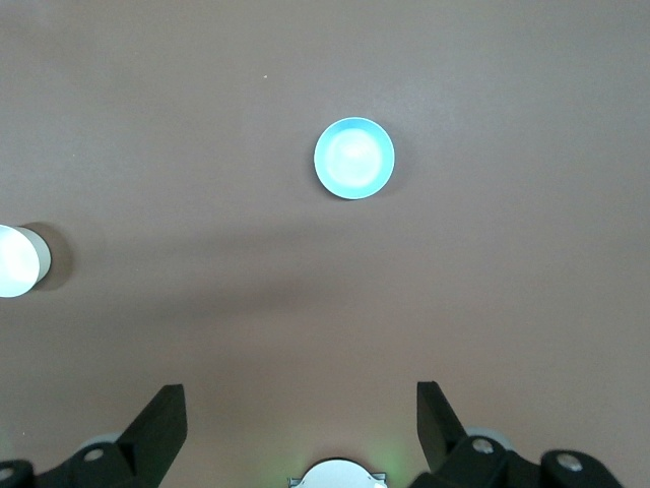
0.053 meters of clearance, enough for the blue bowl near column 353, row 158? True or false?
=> false
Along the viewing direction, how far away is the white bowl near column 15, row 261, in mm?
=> Close to 616 millimeters.
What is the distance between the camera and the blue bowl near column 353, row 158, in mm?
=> 620 millimeters, roughly.
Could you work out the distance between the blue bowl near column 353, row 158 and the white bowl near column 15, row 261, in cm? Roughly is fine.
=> They're about 56 centimeters apart.
